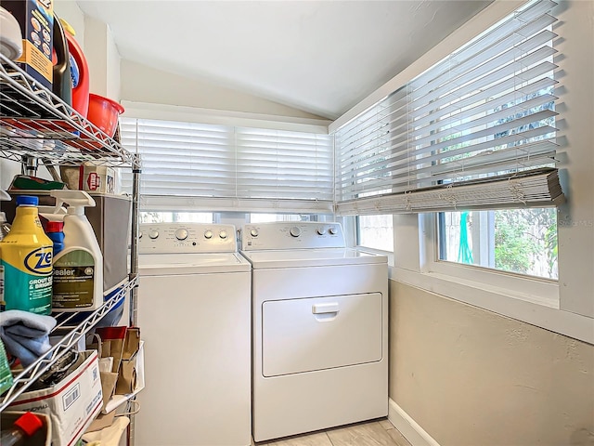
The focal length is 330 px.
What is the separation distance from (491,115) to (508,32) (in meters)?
0.28

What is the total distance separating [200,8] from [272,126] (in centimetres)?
92

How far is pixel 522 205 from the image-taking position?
41.7 inches

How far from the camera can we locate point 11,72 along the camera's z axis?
530mm

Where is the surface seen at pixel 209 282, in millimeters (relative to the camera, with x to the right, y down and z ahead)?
(-418, 285, 1548)

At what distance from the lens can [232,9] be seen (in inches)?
61.1

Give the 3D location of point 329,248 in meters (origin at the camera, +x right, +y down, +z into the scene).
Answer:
(0.22, 0.18, 2.28)

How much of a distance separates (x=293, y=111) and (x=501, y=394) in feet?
7.07

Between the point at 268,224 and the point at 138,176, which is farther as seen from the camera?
the point at 268,224

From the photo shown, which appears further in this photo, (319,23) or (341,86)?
(341,86)

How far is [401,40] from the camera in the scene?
1555 millimetres

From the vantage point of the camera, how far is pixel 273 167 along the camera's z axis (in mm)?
2396

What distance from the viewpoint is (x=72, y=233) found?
78 cm

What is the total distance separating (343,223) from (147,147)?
154 cm

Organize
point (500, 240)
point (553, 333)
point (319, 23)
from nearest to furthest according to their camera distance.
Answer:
point (553, 333) → point (500, 240) → point (319, 23)

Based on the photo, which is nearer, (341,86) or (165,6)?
(165,6)

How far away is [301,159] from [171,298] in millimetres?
1410

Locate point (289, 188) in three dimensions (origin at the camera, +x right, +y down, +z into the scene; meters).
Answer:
(-0.06, -0.26, 2.43)

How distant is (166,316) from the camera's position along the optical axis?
1.50 metres

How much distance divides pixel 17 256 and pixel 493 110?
1.53 m

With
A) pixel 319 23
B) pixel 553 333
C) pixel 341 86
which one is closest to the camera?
pixel 553 333

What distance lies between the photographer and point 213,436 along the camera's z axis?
1.56 m

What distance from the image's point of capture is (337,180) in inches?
97.9
